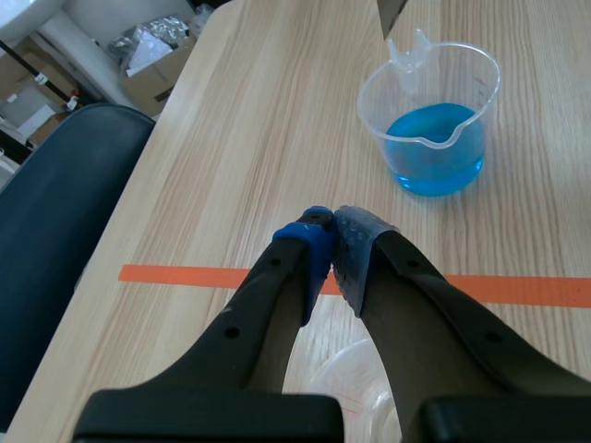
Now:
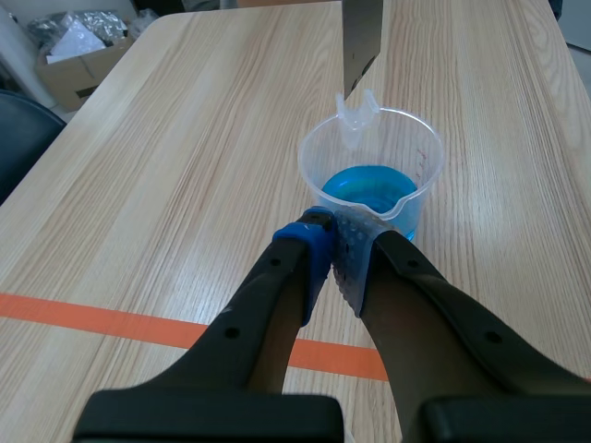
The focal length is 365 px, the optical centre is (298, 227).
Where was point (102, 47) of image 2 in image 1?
[170, 51]
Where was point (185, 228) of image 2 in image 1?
[266, 192]
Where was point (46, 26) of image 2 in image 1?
[122, 43]
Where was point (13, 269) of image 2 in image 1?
[138, 245]
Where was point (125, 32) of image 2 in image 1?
[186, 32]
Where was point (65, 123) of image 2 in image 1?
[154, 122]
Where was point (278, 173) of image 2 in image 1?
[343, 130]
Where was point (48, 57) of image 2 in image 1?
[128, 71]
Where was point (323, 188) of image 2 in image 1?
[387, 132]
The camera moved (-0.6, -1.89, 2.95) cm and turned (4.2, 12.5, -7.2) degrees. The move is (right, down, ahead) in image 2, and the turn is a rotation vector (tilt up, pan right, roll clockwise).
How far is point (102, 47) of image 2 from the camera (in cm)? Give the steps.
Same point in image 1: (170, 51)
Lens distortion: small
Without the rotation = (170, 51) rotated by (-4.2, -12.5, 7.2) degrees = (103, 47)
Shift in x = 103 − 102 = 1 px, too small to triangulate
Depth ≈ 184.4 cm
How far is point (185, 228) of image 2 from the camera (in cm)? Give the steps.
Same point in image 1: (266, 192)
Lens distortion: small
Without the rotation = (266, 192) rotated by (-4.2, -12.5, 7.2) degrees = (187, 209)
Shift in y = 209 − 228 = -19 px
Pixels from centre = 209 − 227 = -18 px
Depth = (focal length × move down − pixels from centre × move ahead) ÷ shift = (365 × (-1.89) − (-18) × 2.95) ÷ (-19) = (-689.85 − (-53.1)) ÷ (-19) = -636.75 ÷ (-19) = 33.5 cm
